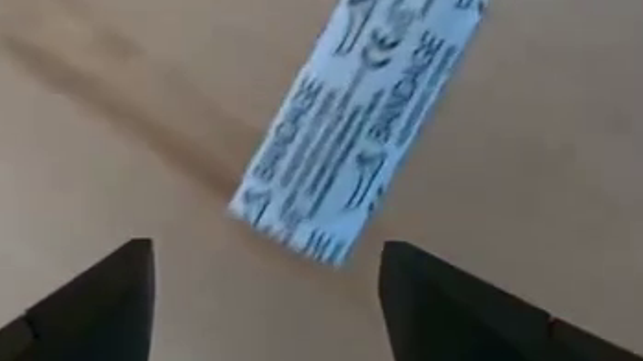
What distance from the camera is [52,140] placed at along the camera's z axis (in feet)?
0.403

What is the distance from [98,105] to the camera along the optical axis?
0.122 m

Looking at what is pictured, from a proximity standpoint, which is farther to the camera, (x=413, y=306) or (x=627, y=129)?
(x=627, y=129)

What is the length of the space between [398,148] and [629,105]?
4.4 centimetres

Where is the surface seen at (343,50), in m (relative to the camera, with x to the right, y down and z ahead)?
(0.004, -0.026, 0.122)

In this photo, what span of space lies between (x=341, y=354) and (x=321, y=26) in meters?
0.069

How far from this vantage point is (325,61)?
122mm

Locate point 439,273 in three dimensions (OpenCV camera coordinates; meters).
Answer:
(0.017, 0.014, 0.095)

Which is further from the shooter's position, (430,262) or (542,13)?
(542,13)

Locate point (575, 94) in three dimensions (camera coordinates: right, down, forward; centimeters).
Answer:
(4.8, -1.7, 12.5)

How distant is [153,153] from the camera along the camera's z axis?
0.124 metres

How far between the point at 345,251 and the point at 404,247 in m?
0.023

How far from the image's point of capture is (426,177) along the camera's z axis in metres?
0.127

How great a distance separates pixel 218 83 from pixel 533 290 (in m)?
0.077

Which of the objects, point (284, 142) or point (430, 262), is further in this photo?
point (284, 142)

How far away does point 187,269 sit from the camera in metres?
0.128

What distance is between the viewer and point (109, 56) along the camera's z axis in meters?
0.120

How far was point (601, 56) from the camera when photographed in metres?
0.124

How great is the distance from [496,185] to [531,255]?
0.016 meters

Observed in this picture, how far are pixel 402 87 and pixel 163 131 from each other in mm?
50

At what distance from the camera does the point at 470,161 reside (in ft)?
0.414
